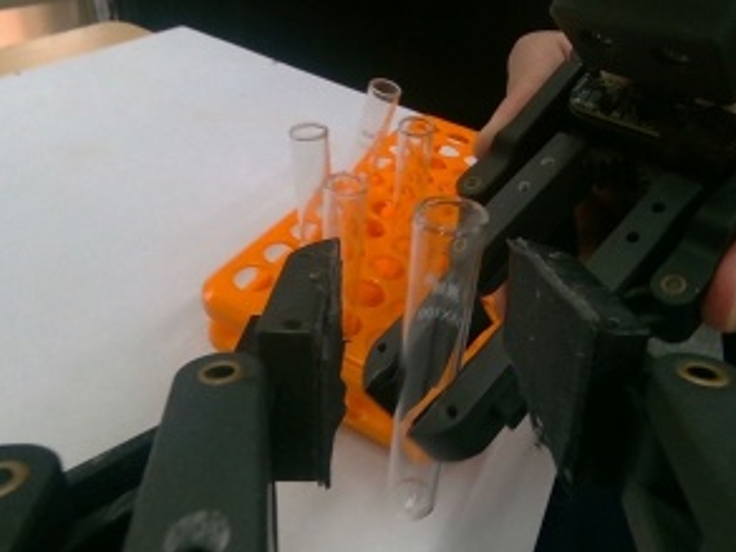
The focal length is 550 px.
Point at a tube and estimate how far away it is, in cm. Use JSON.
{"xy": [449, 220], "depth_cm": 11.8}
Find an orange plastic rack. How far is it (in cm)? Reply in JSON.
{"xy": [238, 283], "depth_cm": 24.4}
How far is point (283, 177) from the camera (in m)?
0.398
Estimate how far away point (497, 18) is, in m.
0.989
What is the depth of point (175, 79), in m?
0.494
